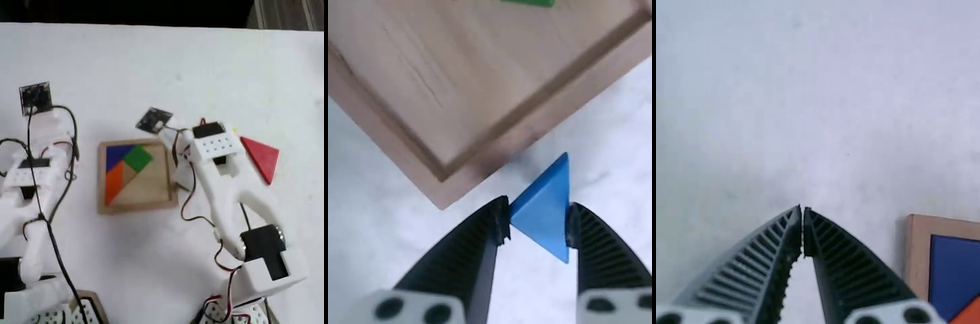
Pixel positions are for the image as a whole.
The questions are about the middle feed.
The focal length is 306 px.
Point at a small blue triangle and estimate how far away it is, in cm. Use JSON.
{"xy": [544, 202], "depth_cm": 12.2}
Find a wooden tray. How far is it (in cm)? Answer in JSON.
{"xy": [418, 158], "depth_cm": 14.4}
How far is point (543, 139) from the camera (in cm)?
15.0
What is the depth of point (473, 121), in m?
0.142
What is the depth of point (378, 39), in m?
0.126
